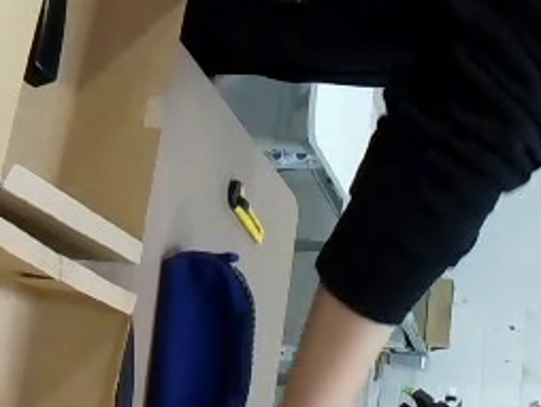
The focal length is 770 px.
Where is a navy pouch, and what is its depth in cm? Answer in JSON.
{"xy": [207, 316], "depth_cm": 82.9}
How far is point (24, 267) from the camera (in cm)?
45.1
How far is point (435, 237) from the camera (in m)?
0.613
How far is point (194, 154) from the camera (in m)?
0.861
